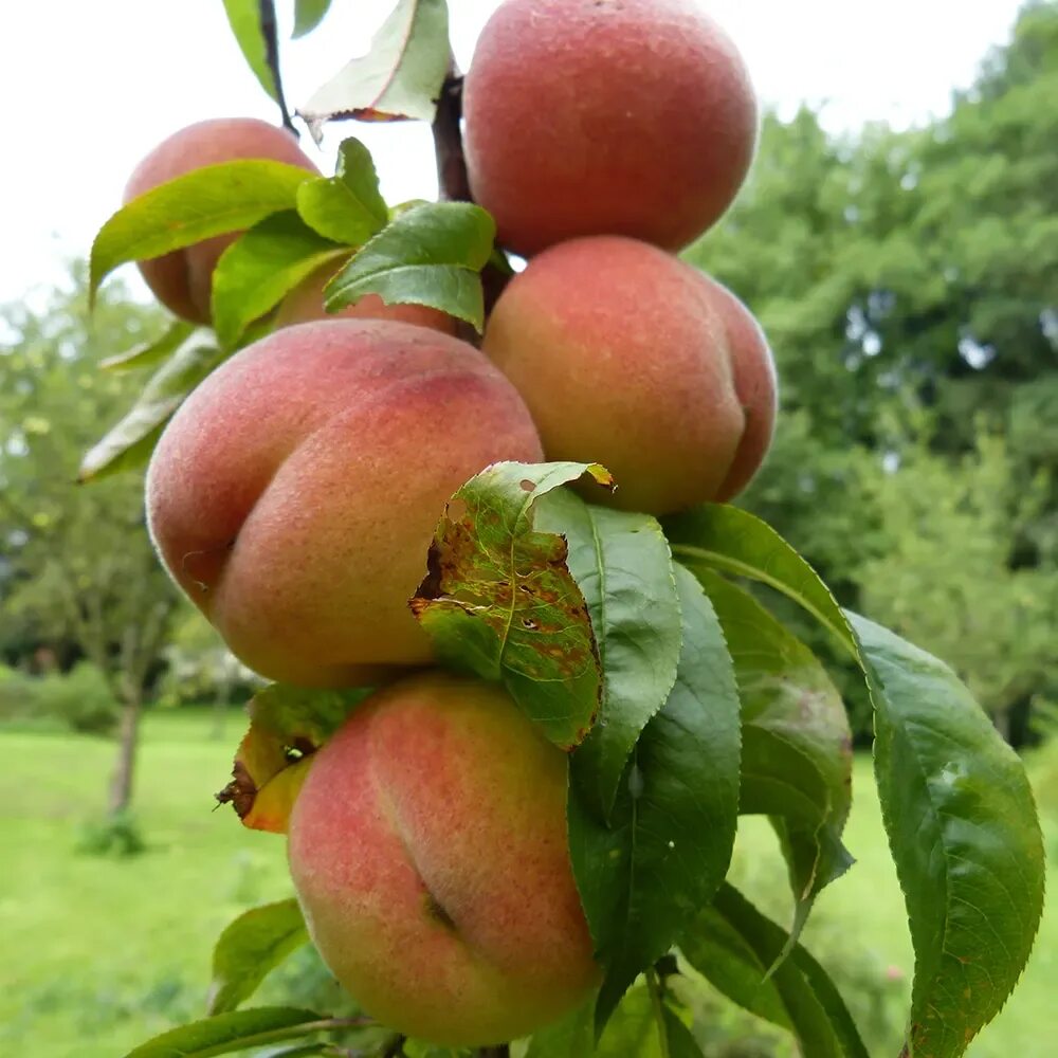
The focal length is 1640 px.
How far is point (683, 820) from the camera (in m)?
0.300
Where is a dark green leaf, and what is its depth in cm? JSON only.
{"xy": [664, 813], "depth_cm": 29.9}
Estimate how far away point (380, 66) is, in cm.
35.9
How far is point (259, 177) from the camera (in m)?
0.362
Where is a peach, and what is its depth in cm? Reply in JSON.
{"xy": [325, 491], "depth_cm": 30.5}
